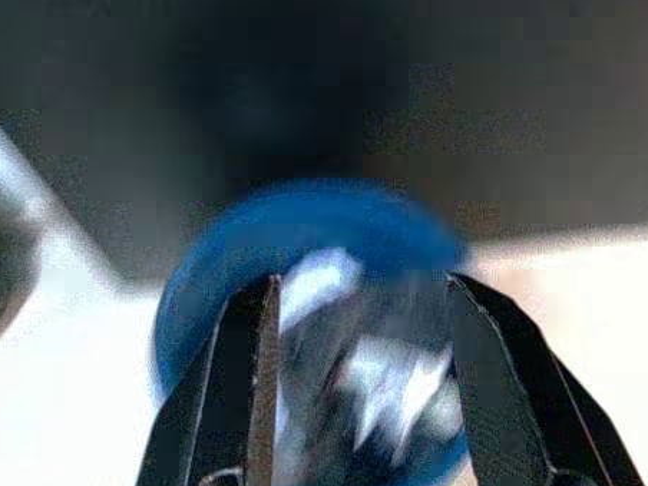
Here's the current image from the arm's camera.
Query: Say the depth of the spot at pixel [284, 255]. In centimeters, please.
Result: About 63.2 centimeters from the camera.
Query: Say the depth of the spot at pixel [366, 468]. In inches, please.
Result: 21.3 inches.
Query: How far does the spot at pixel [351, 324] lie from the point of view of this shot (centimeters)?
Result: It's 55.6 centimeters away.
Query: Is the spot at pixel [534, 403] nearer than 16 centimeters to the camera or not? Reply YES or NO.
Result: YES
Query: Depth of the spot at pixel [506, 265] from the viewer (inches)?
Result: About 32.7 inches from the camera.
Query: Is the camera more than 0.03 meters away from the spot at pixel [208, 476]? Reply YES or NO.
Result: YES
